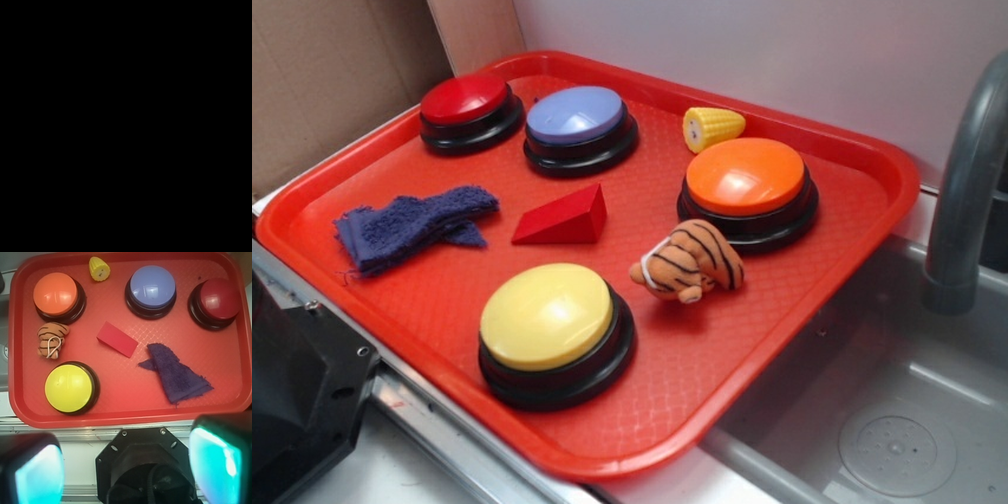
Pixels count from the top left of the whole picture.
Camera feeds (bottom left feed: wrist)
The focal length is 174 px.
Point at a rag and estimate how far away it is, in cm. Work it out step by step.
Position in the image: (176, 372)
Edge pixels: (148, 351), (194, 397)
Span in pixels = sqrt((194 - 148)**2 + (397 - 351)**2) = 65 px
Actual span ~ 11.3 cm
Depth = focal length * actual span / span in pixels = 174 * 11.3 / 65 = 30.2 cm
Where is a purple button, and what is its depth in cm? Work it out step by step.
Position in the image: (152, 288)
Edge pixels: (128, 288), (175, 288)
Span in pixels = 175 - 128 = 47 px
Actual span ~ 7.6 cm
Depth = focal length * actual span / span in pixels = 174 * 7.6 / 47 = 28.1 cm
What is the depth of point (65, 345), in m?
0.300
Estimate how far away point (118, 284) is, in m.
0.305
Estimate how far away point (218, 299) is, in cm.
27.3
